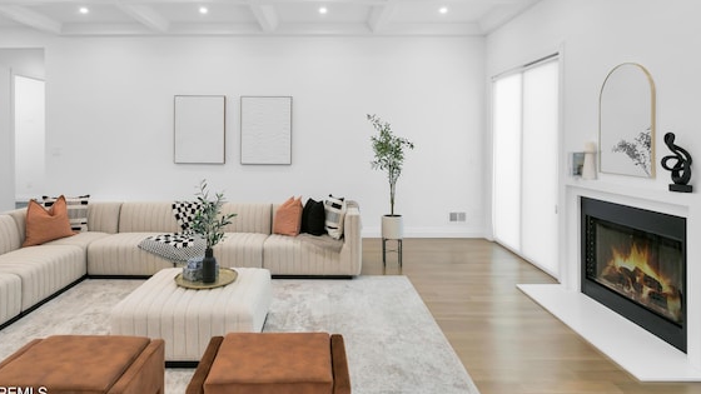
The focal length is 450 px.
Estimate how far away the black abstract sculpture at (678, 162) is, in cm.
289.8
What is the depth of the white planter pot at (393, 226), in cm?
518.0
